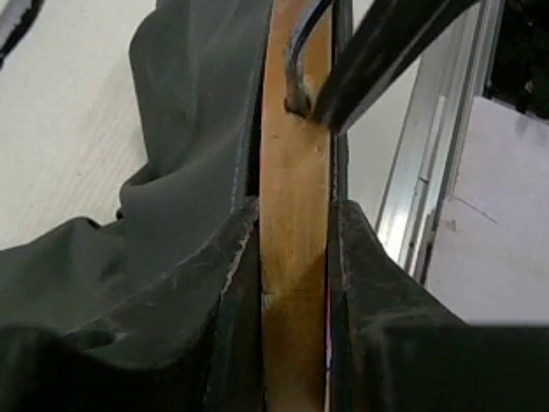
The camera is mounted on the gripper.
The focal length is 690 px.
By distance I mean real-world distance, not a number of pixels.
Question: What distance separates the point at (279, 100) from the point at (62, 305)?
Answer: around 34.2 centimetres

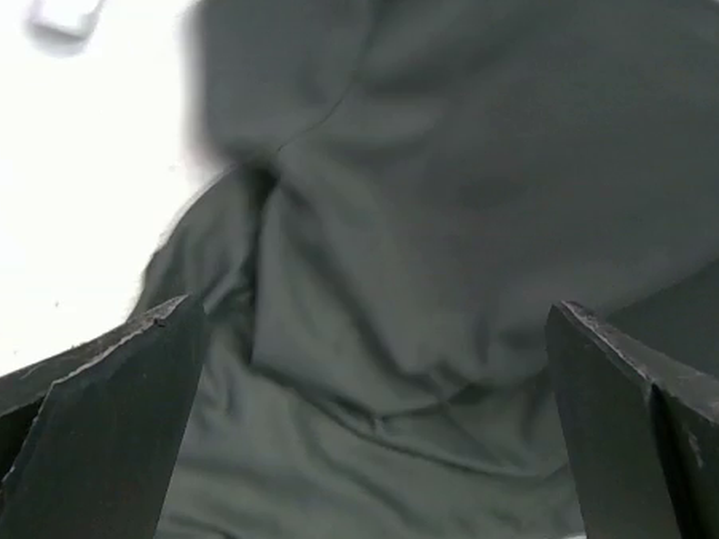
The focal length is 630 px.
Question: What distance separates the point at (499, 509) from the point at (230, 461)?
Answer: around 18.3 centimetres

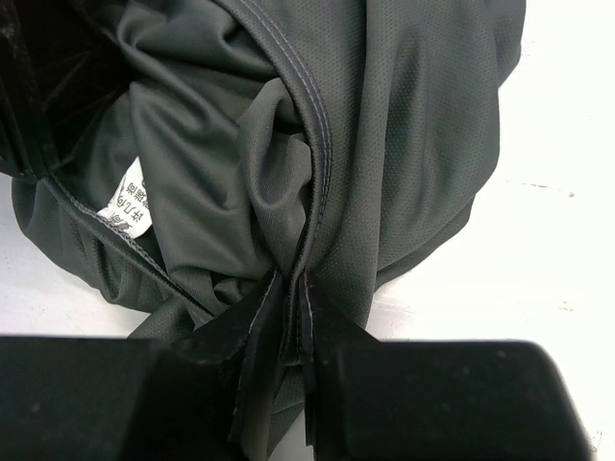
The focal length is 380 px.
Question: What distance separates the point at (262, 180) from the point at (292, 263)?
Answer: around 3.2 centimetres

